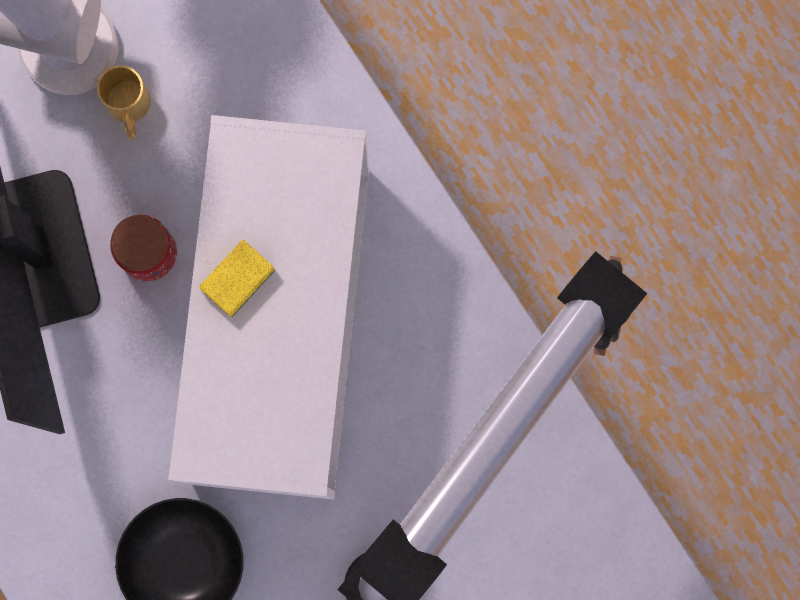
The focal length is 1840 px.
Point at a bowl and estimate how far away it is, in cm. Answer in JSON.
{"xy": [179, 553], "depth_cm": 262.6}
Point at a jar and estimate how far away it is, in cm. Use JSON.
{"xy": [143, 247], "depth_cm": 258.4}
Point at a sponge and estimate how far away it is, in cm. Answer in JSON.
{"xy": [237, 278], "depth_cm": 237.6}
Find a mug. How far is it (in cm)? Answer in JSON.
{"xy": [124, 96], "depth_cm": 270.9}
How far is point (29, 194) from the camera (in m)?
2.685
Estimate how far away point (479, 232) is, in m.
3.456
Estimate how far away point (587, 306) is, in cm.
225.6
